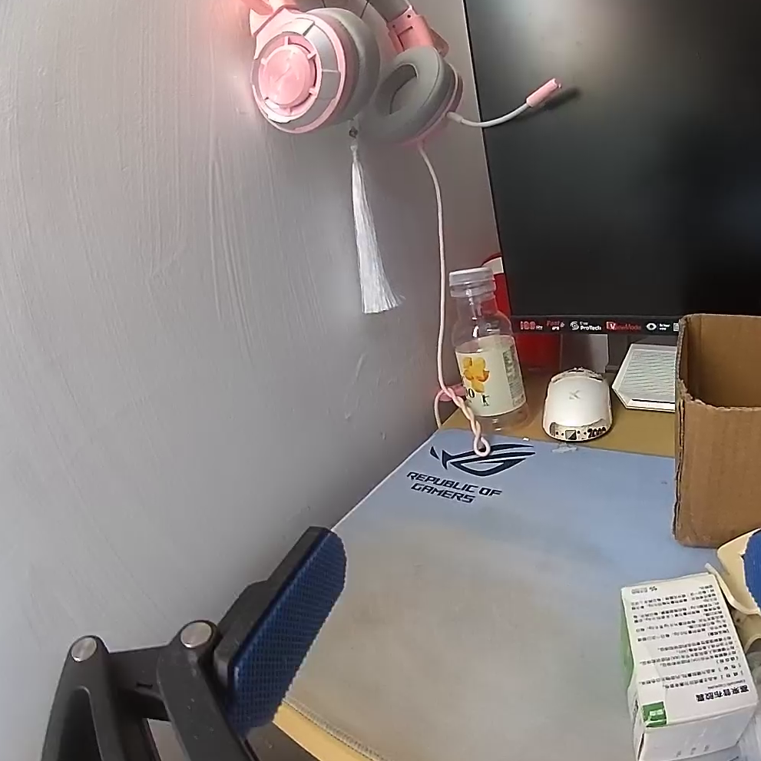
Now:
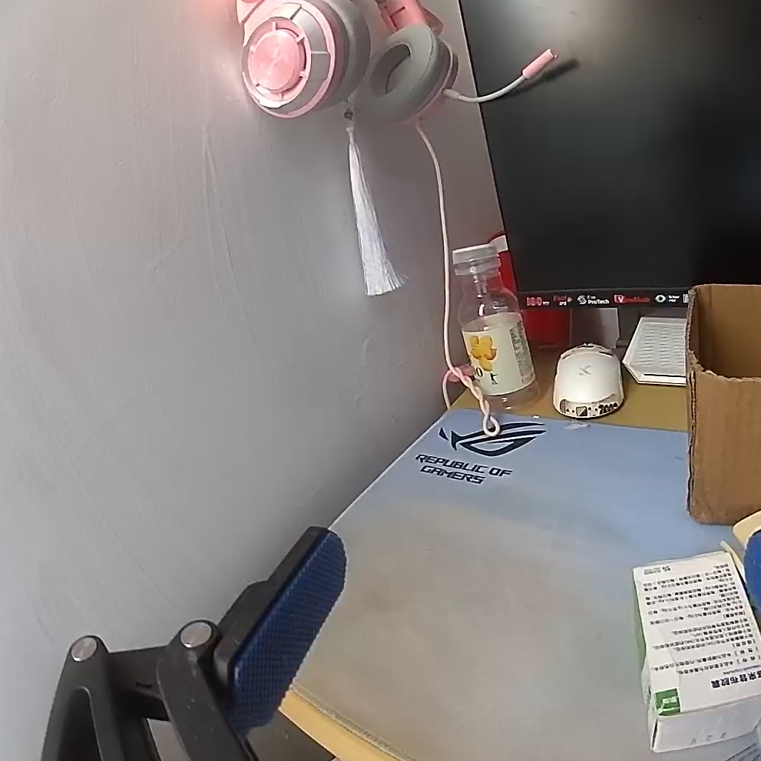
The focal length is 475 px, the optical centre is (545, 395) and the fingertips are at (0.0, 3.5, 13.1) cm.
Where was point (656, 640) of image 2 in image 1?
[643, 656]
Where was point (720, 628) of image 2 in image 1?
[705, 645]
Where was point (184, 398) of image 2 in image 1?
[180, 408]
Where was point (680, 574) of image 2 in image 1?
[666, 593]
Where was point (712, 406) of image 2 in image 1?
[698, 433]
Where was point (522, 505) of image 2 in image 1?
[510, 526]
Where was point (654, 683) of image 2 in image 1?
[641, 697]
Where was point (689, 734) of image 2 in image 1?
[674, 747]
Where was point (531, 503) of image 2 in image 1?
[518, 524]
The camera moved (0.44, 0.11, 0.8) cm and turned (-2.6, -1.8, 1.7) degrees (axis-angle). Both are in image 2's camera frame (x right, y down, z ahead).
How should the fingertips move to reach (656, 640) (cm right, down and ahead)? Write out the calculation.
Match in image 1: (643, 656)
Lens distortion: too large to triangulate
Estimated depth ≈ 16.3 cm
Right of the camera ≈ 4.3 cm
Down from the camera ≈ 9.5 cm
From the fingertips = (right, down, depth) − fingertips = (4.3, 9.5, 16.3) − (0.0, 3.5, 13.1) = (4.3, 6.0, 3.2) cm
Would the fingertips close on that exact spot? no
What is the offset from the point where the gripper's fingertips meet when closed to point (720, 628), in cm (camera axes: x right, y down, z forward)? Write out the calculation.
Match in image 1: (705, 645)
Lens distortion: too large to triangulate
Estimated depth ≈ 16.1 cm
Right of the camera ≈ 6.9 cm
Down from the camera ≈ 9.1 cm
From the fingertips = (right, down, depth) − fingertips = (6.9, 9.1, 16.1) − (0.0, 3.5, 13.1) = (6.9, 5.6, 3.0) cm
Would the fingertips close on that exact spot? no
